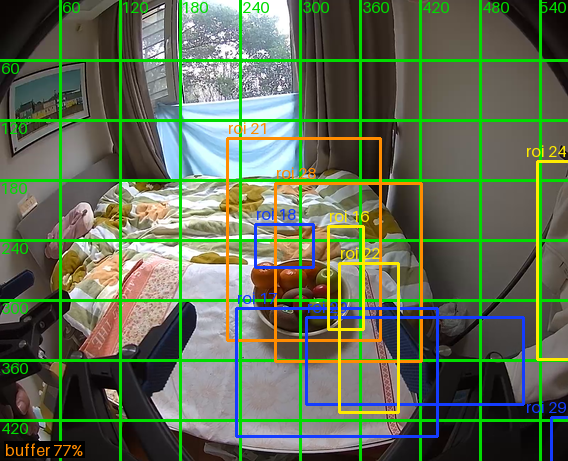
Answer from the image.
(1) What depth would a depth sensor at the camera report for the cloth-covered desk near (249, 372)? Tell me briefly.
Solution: Estimated at 1.1ft.
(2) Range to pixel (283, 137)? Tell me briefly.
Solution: It's about 4.8ft away.
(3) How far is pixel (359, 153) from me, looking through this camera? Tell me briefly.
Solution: Estimated at 4.3ft.
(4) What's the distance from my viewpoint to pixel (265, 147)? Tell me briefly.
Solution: Pixel (265, 147) sits about 5.0ft away.
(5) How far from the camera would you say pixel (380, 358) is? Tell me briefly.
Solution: Approximately 1.1ft.
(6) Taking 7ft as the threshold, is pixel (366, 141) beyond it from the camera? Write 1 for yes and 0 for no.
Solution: 0
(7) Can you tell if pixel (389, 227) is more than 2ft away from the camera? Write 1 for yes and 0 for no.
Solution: 1
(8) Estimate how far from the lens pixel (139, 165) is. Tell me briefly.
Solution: It's about 4.5ft away.
